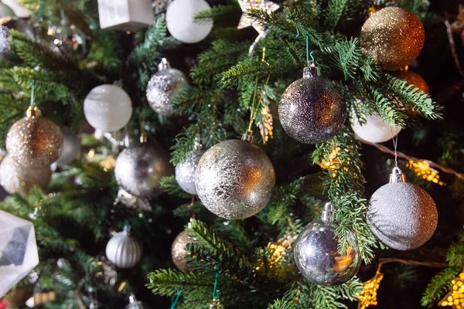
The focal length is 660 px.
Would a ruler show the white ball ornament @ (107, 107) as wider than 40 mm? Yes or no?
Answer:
Yes
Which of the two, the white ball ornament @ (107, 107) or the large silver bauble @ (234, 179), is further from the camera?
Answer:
The white ball ornament
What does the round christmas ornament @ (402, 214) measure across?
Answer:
6.7 cm
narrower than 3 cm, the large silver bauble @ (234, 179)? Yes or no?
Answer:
No
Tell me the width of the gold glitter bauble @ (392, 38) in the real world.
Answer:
6.8 cm
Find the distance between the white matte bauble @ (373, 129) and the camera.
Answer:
73.1 cm
